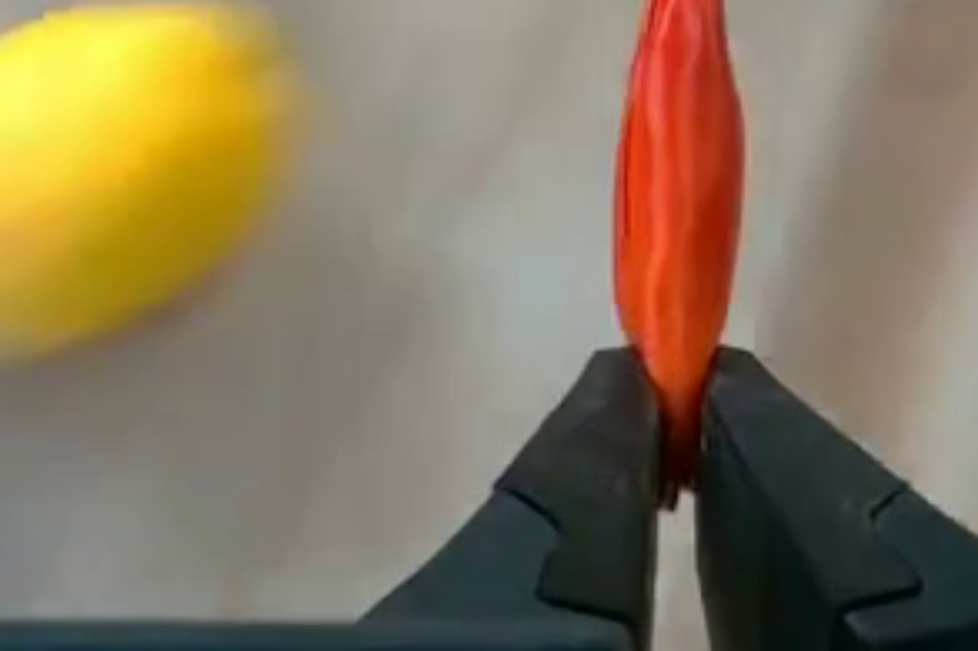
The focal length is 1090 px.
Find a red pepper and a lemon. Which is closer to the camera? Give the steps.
Red pepper: pixel (682, 125), depth ≈ 10.5 cm
Lemon: pixel (75, 165), depth ≈ 15.8 cm
Depths: 10.5 < 15.8
Answer: red pepper
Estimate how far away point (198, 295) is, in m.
0.200
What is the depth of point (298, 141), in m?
0.214
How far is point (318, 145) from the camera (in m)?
0.215
